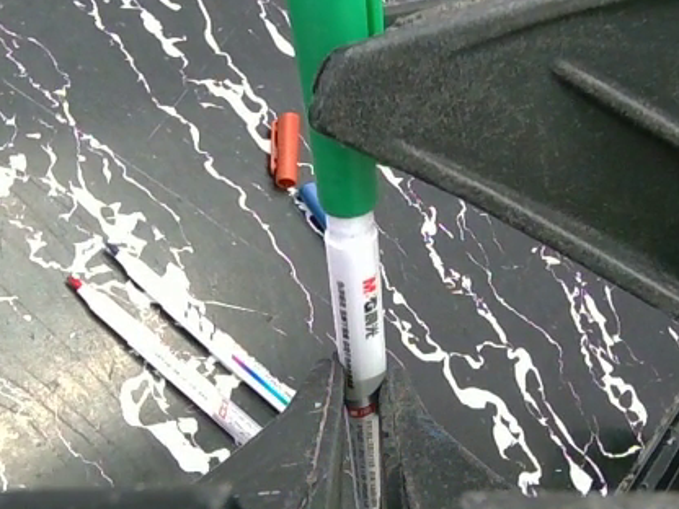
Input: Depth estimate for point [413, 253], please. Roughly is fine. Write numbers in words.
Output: Three hundred sixty-nine millimetres.
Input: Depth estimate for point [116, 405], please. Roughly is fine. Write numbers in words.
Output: Two hundred fifty-eight millimetres.
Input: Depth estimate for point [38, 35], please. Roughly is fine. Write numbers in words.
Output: Three hundred nine millimetres.
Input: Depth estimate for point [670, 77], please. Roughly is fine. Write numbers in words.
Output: Ninety-six millimetres.
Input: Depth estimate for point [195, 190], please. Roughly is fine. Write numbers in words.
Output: Three hundred sixteen millimetres.
